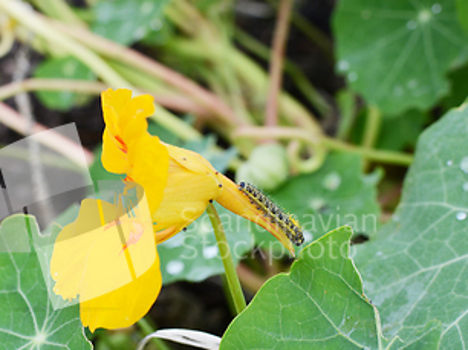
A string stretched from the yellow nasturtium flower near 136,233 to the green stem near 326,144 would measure 13.6 cm.
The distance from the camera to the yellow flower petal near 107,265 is 17.8 cm.
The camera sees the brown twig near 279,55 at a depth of 31.4 cm.
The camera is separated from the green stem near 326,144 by 29.0 cm.
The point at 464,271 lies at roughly 20.3 cm from the camera.
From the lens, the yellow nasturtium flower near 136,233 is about 18.0 cm away.
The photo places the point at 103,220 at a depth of 18.8 cm.
